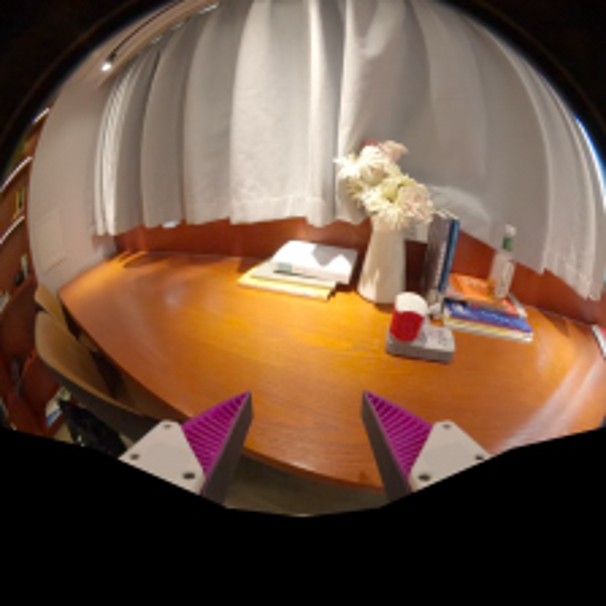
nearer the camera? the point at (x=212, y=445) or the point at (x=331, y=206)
point at (x=212, y=445)
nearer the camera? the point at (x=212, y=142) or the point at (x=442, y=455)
point at (x=442, y=455)
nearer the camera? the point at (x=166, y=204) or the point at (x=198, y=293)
point at (x=198, y=293)
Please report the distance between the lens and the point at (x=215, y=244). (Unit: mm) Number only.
927
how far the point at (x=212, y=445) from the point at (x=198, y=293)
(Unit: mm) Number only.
643
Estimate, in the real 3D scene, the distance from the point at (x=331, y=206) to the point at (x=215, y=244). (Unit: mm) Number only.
577
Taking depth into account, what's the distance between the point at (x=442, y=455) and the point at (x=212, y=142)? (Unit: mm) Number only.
876
